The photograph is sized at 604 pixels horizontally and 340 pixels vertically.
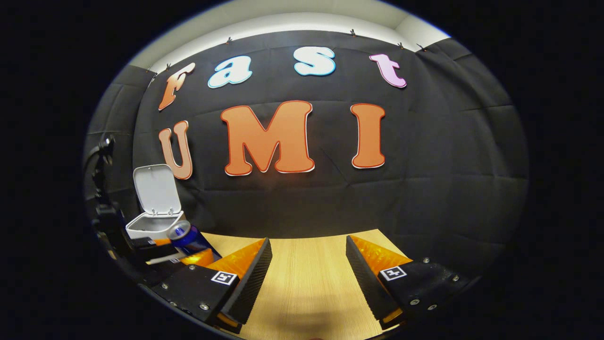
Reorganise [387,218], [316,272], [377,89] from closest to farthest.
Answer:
[316,272] < [377,89] < [387,218]

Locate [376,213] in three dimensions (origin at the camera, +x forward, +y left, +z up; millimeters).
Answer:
(605, -334, -201)

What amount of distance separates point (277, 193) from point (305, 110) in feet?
1.190

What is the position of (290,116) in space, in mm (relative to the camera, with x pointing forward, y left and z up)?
(498, 43, 229)

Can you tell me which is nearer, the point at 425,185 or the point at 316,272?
the point at 316,272

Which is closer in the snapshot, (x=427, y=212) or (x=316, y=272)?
(x=316, y=272)

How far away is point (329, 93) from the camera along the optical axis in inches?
19.46

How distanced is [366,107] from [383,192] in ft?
1.334

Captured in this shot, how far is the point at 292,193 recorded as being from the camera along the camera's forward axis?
0.561 meters

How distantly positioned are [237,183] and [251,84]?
17.95 inches

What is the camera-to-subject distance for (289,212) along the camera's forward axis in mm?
585

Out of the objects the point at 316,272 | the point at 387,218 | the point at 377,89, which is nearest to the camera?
the point at 316,272

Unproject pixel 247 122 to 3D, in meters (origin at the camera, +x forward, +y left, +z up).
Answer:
(0.498, 0.200, 0.214)

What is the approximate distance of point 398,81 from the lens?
1.607ft

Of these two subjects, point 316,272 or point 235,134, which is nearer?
point 316,272

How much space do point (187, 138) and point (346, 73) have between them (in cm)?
75.2

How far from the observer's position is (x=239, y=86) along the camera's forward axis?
18.94 inches

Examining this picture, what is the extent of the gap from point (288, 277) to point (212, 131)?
2.190ft

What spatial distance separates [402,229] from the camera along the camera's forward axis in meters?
0.621

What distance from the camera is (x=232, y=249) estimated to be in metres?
0.519

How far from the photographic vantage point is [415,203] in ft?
1.914

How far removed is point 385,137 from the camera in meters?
0.532

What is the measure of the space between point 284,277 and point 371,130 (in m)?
0.672
